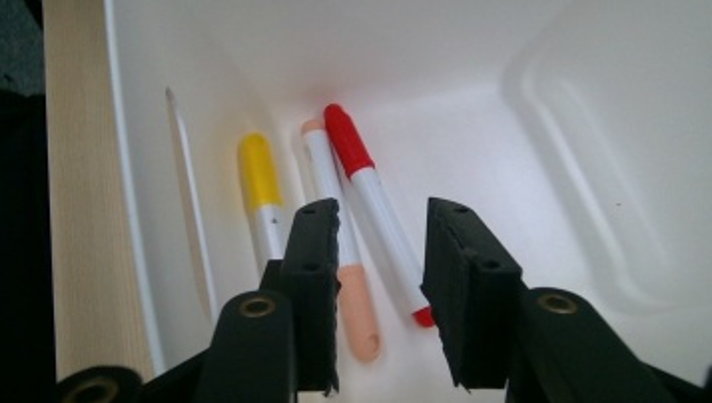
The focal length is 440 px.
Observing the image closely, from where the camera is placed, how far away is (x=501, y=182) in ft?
0.867

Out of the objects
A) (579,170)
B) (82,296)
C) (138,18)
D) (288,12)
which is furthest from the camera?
(579,170)

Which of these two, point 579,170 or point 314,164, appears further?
point 579,170

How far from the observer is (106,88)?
10.33 inches

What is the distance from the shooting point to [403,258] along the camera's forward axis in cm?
22.6

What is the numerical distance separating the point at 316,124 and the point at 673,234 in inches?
8.33

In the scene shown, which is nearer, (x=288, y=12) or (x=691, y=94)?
(x=288, y=12)

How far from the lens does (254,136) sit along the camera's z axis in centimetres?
24.0

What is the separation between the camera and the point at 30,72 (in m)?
1.007

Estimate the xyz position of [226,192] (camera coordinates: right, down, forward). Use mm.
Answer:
(-67, -5, 224)

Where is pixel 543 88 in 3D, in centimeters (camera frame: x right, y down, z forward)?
(12.2, -7.3, 28.4)

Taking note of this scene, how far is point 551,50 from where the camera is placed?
269mm

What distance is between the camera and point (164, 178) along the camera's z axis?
116mm

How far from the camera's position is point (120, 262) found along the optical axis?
226 mm

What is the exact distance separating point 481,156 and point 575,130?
0.209 feet

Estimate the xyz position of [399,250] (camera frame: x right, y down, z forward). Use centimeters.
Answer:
(2.3, 2.6, 22.8)

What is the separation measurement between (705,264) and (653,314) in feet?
0.122

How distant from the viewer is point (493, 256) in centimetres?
7.9

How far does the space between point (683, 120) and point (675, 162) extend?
0.023 meters

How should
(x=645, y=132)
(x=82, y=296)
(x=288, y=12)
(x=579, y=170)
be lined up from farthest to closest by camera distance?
(x=579, y=170)
(x=645, y=132)
(x=82, y=296)
(x=288, y=12)

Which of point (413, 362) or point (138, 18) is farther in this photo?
point (413, 362)

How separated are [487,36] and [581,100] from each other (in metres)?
0.077

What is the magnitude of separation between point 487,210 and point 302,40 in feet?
0.463
